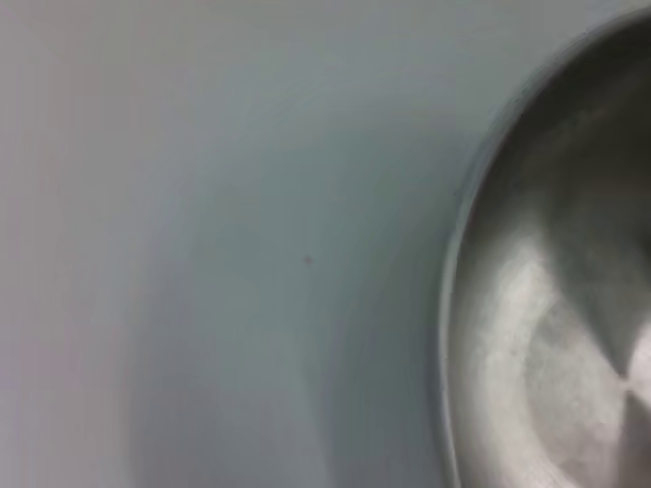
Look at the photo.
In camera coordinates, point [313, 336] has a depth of 23.2 centimetres.
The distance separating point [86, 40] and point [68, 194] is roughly 6.7 centimetres.
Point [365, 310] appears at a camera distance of 23.9 centimetres.
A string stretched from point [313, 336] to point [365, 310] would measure 2.3 centimetres.
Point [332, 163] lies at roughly 25.5 centimetres from the camera.
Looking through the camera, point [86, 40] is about 25.0 centimetres away.
